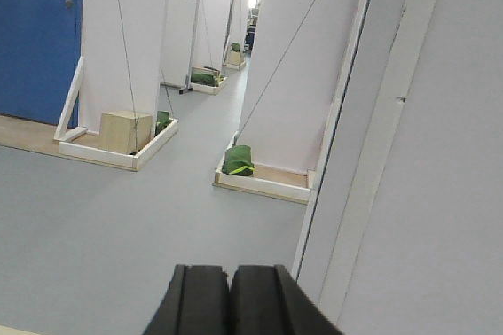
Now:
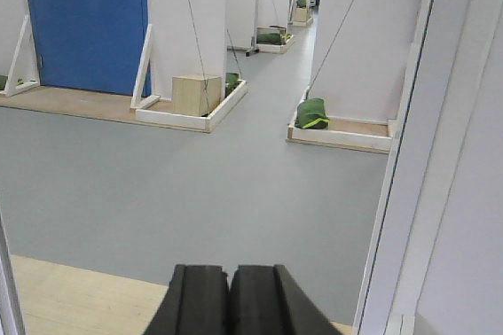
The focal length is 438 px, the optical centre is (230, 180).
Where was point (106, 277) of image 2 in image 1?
[9, 332]
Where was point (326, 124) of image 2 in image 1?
[251, 172]
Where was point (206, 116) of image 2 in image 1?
[134, 154]
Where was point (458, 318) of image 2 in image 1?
out of view
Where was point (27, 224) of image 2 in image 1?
out of view
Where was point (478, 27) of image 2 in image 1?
[374, 160]
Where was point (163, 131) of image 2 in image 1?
[87, 167]
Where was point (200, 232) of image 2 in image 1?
[117, 281]
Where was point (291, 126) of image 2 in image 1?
[218, 171]
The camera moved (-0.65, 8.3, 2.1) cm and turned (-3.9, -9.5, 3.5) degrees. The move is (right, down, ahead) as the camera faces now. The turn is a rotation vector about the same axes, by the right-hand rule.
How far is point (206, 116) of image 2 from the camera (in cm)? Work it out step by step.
Same point in image 1: (134, 154)
Lens distortion: small
With the camera's turn undone = (134, 154) rotated by (3.9, 9.5, -3.5) degrees = (205, 128)
Shift in y = 128 - 116 = 12 px
Pixels from centre = 128 - 180 = -52 px
Depth = (focal length * move down - pixels from centre * move ahead) / shift = (438 * 8.3 - (-52) * 2.1) / 12 = (3635.4 - (-109.2)) / 12 = 3744.6 / 12 = 312.1 cm
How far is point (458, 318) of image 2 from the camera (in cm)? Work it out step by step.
Same point in image 1: out of view, so can't triangulate
Depth by eye: about 57.1 cm
